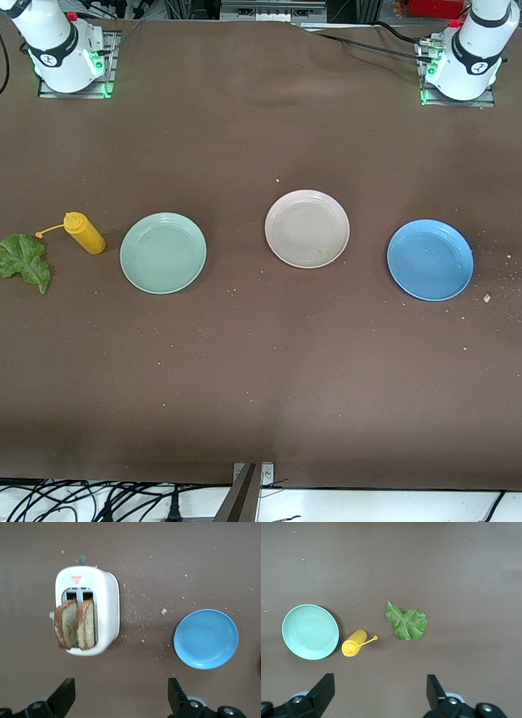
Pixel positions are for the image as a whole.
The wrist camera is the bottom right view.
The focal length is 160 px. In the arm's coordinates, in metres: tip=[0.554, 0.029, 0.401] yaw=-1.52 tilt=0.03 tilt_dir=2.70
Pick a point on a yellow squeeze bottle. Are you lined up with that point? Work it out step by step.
Yellow squeeze bottle: at (354, 644)
Spot straight below the gripper: (389, 621)
Error right in the image ≈ -0.093 m
Error up in the image ≈ -0.038 m
Image right, in the arm's axes = (cos(yaw), sin(yaw)) = (cos(-1.52), sin(-1.52)) = (0.051, -0.999)
Image up, in the arm's axes = (-sin(yaw), cos(yaw)) = (0.999, 0.051)
Move = error right * image right + error up * image up = -0.093 * (0.051, -0.999) + (-0.038) * (0.999, 0.051) = (-0.043, 0.091) m
Goal = tip + move = (0.554, 0.029) + (-0.043, 0.091) = (0.511, 0.120) m
Distance to move = sqrt((-0.043)^2 + 0.091^2) = 0.101 m
Lined up (within 0.02 m)? 0.101 >= 0.02, so no
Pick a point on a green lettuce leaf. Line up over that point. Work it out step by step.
Green lettuce leaf: at (407, 622)
Spot straight below the gripper: (389, 621)
Error right in the image ≈ 0.063 m
Error up in the image ≈ -0.001 m
Image right, in the arm's axes = (cos(yaw), sin(yaw)) = (cos(-1.52), sin(-1.52)) = (0.051, -0.999)
Image up, in the arm's axes = (-sin(yaw), cos(yaw)) = (0.999, 0.051)
Move = error right * image right + error up * image up = 0.063 * (0.051, -0.999) + (-0.001) * (0.999, 0.051) = (0.002, -0.063) m
Goal = tip + move = (0.554, 0.029) + (0.002, -0.063) = (0.556, -0.034) m
Distance to move = sqrt(0.002^2 + (-0.063)^2) = 0.063 m
Lined up before the move (within 0.02 m)? 0.063 >= 0.02, so no
